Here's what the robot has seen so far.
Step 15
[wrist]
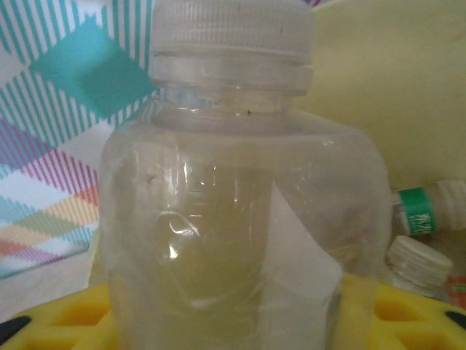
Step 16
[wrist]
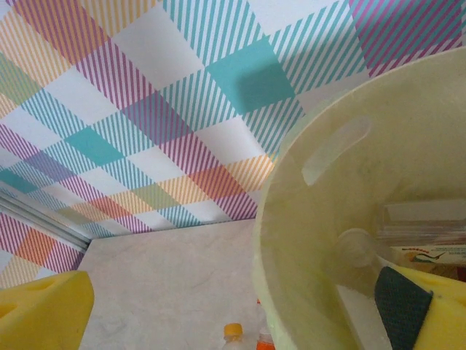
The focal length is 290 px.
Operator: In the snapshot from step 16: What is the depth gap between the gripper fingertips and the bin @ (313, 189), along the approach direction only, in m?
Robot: 0.175
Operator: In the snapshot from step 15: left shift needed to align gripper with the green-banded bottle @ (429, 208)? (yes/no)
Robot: no
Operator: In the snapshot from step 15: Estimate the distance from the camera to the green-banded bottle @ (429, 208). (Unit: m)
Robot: 0.228
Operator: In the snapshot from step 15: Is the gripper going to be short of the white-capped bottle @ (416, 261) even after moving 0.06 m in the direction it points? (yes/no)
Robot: yes
